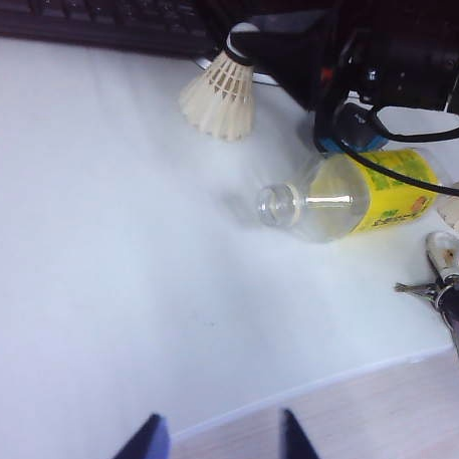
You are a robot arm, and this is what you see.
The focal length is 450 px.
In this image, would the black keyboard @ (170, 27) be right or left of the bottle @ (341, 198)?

left

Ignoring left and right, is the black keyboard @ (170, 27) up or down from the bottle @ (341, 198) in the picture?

up

